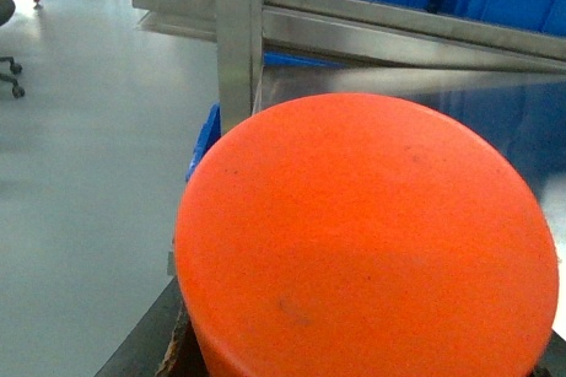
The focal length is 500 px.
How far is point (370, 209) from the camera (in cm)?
6.3
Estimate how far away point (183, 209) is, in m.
0.066
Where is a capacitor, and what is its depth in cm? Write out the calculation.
Position in the image: (367, 267)
Edge pixels: (177, 268), (558, 268)
Apparent span = 558 - 177 = 381 px
Real span ~ 4.8 cm
Distance from the camera = focal length * real span / apparent span = 500 * 4.8 / 381 = 6.3 cm
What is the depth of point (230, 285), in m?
0.061
